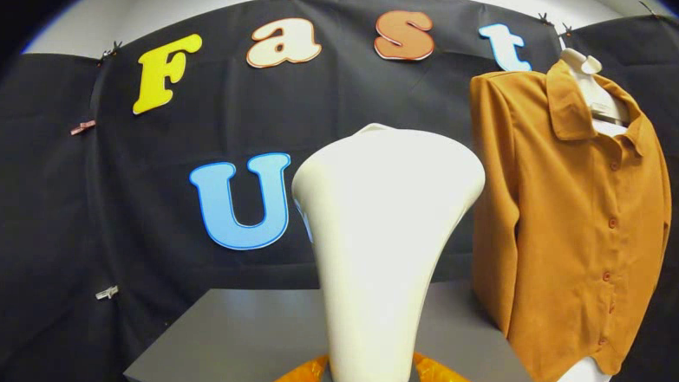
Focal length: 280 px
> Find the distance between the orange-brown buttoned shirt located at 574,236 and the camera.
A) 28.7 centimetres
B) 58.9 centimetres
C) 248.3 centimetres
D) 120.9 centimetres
A) 28.7 centimetres
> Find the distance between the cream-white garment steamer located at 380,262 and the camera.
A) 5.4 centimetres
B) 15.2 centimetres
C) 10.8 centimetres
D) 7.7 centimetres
C) 10.8 centimetres
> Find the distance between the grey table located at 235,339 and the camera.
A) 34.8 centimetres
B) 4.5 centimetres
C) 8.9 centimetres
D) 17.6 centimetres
A) 34.8 centimetres
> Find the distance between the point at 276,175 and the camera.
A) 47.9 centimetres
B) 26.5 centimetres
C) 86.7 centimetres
C) 86.7 centimetres
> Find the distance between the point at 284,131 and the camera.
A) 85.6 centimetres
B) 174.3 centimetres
A) 85.6 centimetres
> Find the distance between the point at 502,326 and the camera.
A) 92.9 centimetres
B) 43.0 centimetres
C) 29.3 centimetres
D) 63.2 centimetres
C) 29.3 centimetres
